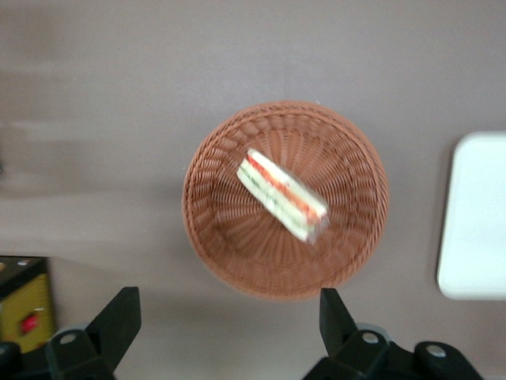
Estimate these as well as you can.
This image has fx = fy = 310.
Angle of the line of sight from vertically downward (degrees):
11
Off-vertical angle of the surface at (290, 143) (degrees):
89
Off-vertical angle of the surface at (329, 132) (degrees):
27
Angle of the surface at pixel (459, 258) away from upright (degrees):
90
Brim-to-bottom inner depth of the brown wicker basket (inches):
1.9
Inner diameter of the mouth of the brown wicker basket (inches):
10.8
